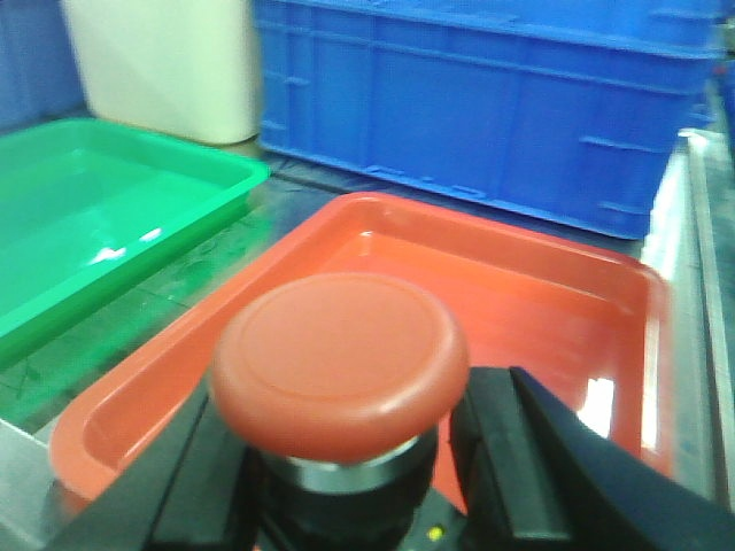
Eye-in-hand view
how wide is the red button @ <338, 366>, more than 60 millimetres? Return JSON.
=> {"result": false}
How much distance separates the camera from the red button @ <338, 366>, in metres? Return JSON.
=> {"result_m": 0.081}
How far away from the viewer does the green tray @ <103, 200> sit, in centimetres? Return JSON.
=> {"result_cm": 50.9}
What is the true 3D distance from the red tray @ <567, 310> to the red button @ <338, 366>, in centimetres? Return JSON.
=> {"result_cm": 35.8}
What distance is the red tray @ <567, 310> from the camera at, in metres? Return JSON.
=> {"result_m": 0.406}
